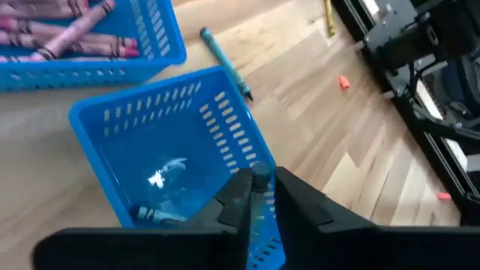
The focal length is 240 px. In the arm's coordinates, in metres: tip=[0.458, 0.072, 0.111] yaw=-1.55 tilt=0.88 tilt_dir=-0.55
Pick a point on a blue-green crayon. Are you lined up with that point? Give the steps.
Blue-green crayon: pixel (261, 178)
Spot straight below the gripper: (179, 201)
Error right in the image: about -0.008 m, after correcting for the viewing angle (in raw pixels, the point is right of the landing spot)
Error up in the image: about -0.002 m
Image right, in the arm's axes = (cos(yaw), sin(yaw)) = (cos(-1.55), sin(-1.55)) = (0.021, -1.000)
Image up, in the arm's axes = (-sin(yaw), cos(yaw)) = (1.000, 0.021)
Move = error right * image right + error up * image up = -0.008 * (0.021, -1.000) + (-0.002) * (1.000, 0.021) = (-0.002, 0.008) m
Target = tip + move = (0.458, 0.072) + (-0.002, 0.008) = (0.456, 0.080) m
Distance to move = sqrt((-0.002)^2 + 0.008^2) = 0.008 m
Lined up (within 0.02 m)? 0.008 < 0.02, so yes
